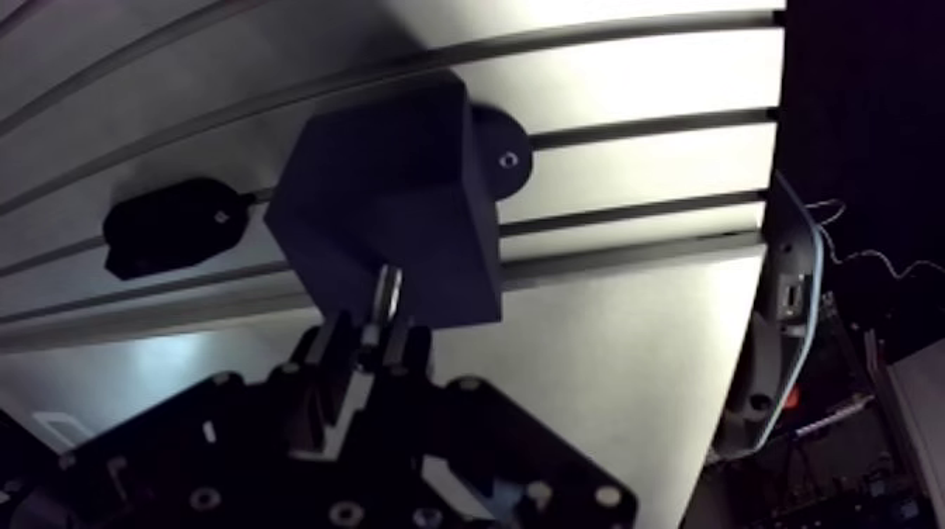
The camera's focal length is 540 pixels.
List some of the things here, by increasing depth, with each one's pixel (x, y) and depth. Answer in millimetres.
black plastic part: [400, 180], 179 mm
black plastic part: [505, 148], 231 mm
black plastic part: [186, 224], 259 mm
black plastic part: [782, 322], 295 mm

